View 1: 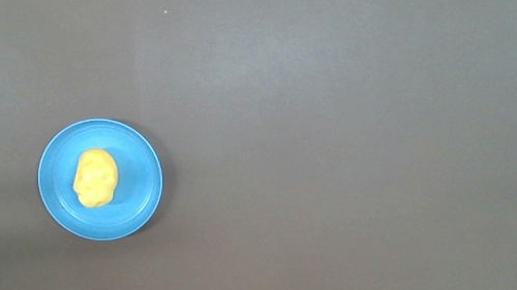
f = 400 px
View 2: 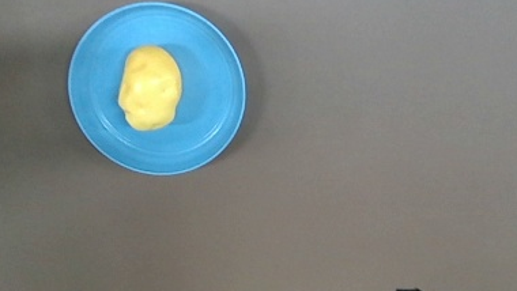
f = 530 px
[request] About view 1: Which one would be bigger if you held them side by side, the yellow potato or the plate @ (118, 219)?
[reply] the plate
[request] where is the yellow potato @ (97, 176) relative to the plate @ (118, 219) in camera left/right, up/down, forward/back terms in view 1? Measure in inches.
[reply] 0.7 inches to the left / 2.9 inches up / 2.6 inches back
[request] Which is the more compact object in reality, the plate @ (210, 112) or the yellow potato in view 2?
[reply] the yellow potato
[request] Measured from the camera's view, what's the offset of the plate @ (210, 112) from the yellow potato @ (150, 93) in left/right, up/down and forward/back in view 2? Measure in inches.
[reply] 2.2 inches to the right / 0.8 inches down / 2.3 inches forward
